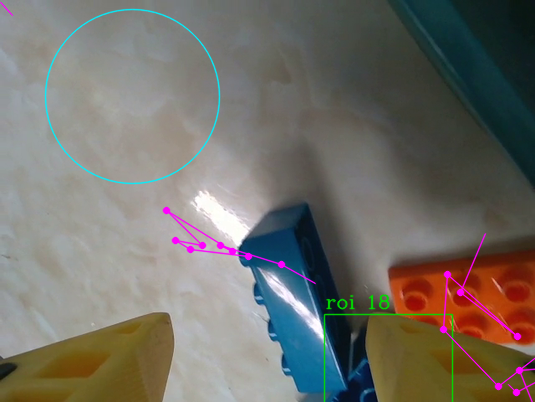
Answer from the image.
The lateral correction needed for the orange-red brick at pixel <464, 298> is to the right.
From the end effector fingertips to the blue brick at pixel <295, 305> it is 0.8 inches.
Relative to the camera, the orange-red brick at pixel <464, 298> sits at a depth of 4.6 inches.
